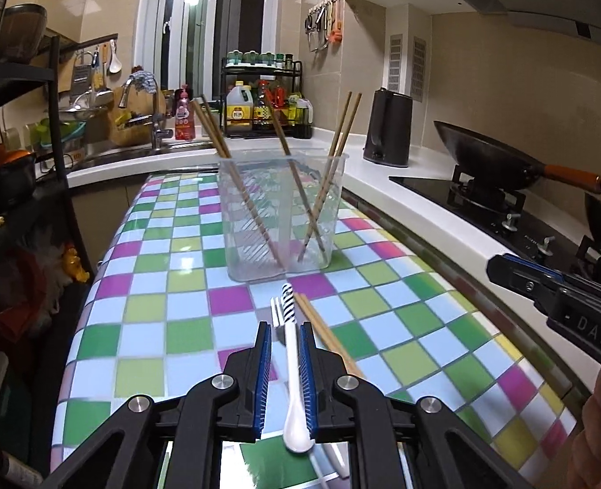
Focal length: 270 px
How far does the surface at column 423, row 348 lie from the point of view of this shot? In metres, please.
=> 0.253 m.
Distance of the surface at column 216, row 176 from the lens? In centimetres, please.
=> The depth is 71.1 cm.
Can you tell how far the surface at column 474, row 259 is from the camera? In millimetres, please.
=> 344 mm from the camera.
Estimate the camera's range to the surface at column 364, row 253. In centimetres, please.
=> Roughly 41.4 cm from the viewpoint.
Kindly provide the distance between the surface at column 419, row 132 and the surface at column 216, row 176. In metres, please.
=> 0.892 m or so.
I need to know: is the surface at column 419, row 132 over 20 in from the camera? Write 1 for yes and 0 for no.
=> 1
